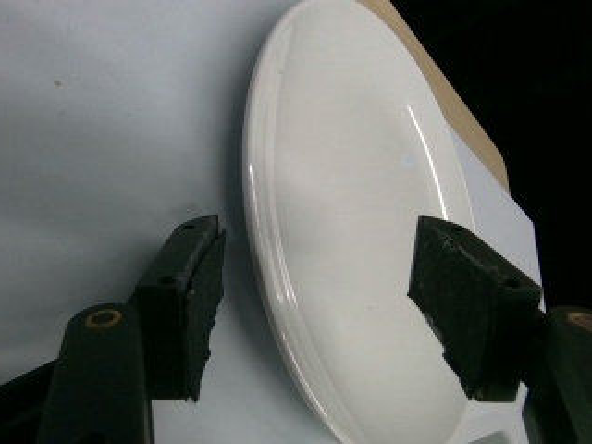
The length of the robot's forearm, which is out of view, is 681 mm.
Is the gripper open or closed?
The gripper is open.
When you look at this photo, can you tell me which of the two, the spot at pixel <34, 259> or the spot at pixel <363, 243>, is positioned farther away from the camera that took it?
the spot at pixel <363, 243>
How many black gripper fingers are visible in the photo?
Two gripper fingers
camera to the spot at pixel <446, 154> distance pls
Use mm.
260 mm
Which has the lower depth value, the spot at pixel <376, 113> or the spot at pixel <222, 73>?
the spot at pixel <222, 73>
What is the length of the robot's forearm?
The length of the robot's forearm is 681 mm.
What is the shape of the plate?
The plate is round, appearing as an elongated oval from this angle.
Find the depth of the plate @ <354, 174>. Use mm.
194 mm
